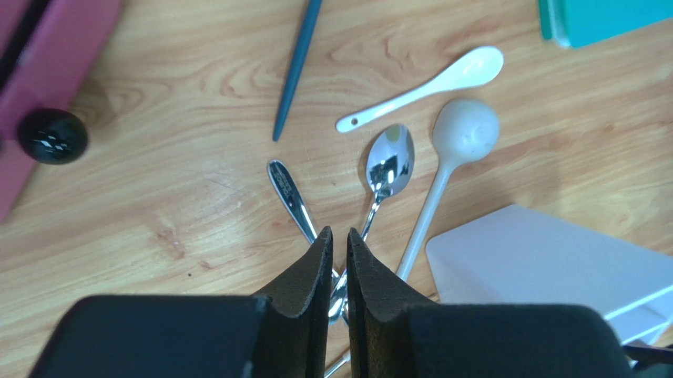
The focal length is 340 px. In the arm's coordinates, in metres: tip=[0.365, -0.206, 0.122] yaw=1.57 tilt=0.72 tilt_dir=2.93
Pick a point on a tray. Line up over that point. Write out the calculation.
Tray: pixel (552, 260)
Going straight down, the gripper lands at: (313, 192)
Error right in the image ≈ 0.134 m
Error up in the image ≈ -0.030 m
Image right, in the arm's axes = (cos(yaw), sin(yaw)) = (cos(1.57), sin(1.57)) = (0.001, 1.000)
Image up, in the arm's axes = (-sin(yaw), cos(yaw)) = (-1.000, 0.001)
Move = error right × image right + error up × image up = 0.134 × (0.001, 1.000) + (-0.030) × (-1.000, 0.001) = (0.030, 0.134) m
Target = tip + move = (0.365, -0.206) + (0.030, 0.134) = (0.395, -0.072) m
Distance to move = √(0.030² + 0.134²) = 0.137 m
Already lined up (within 0.02 m)? 0.137 ≥ 0.02, so no
